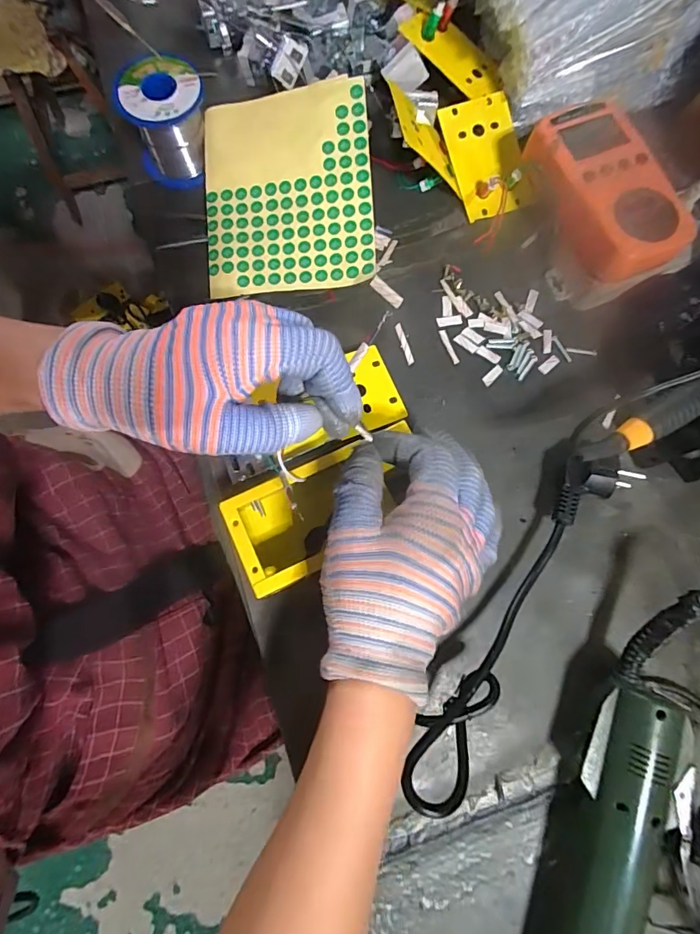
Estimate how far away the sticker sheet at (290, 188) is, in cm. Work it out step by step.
Edge pixels: (296, 88), (296, 291)
Actual size ≈ 15.7 cm
Size in the image = 291 − 88 = 203 px
Focal length ≈ 460 px
Distance = focal length × actual size / size in the image = 460 × 15.7 / 203 = 35.6 cm
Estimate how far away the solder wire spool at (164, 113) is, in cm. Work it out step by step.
Edge pixels: (160, 55), (160, 184)
Actual size ≈ 10.3 cm
Size in the image = 184 − 55 = 129 px
Distance = focal length × actual size / size in the image = 460 × 10.3 / 129 = 36.7 cm
